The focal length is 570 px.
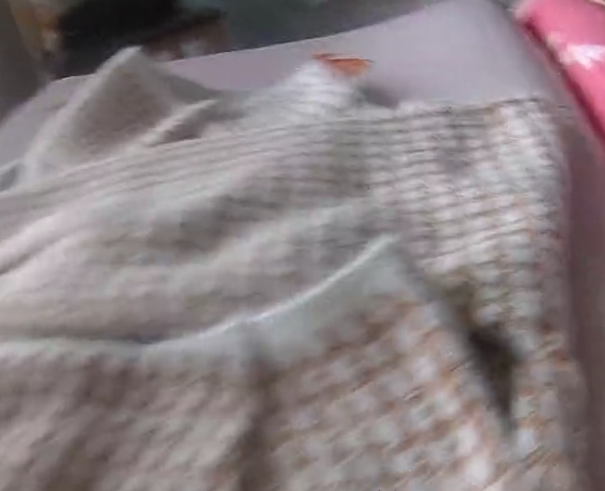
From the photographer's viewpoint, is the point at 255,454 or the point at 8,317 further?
the point at 8,317

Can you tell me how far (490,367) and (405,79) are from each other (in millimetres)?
325

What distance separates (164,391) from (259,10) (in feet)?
5.690

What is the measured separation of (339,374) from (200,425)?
49 millimetres

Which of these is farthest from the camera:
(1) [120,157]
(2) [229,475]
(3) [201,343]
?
(1) [120,157]

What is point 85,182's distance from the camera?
33.6 cm

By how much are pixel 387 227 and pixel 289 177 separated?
2.69 inches

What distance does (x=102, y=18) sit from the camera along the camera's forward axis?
1.220 m

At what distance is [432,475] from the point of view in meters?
0.157

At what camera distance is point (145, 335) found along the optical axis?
21.1 centimetres

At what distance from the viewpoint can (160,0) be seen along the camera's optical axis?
1.297 meters

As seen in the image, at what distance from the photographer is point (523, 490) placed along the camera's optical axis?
137mm

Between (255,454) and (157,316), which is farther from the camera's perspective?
(157,316)

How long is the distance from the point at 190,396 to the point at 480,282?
0.109 metres

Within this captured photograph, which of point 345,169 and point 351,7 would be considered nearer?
point 345,169

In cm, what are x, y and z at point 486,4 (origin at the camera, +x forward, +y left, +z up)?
(55.5, -19.1, 26.8)

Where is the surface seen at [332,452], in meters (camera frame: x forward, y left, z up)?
(0.168, -0.010, -0.063)

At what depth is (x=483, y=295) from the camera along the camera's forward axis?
0.192 meters

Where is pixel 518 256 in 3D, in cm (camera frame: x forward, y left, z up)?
(20.5, -8.1, -0.1)

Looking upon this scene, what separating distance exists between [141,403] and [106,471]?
0.088 feet

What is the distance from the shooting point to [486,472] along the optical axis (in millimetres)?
145

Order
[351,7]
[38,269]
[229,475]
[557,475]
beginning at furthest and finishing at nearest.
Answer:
[351,7] → [38,269] → [229,475] → [557,475]

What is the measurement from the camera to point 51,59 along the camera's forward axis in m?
1.248
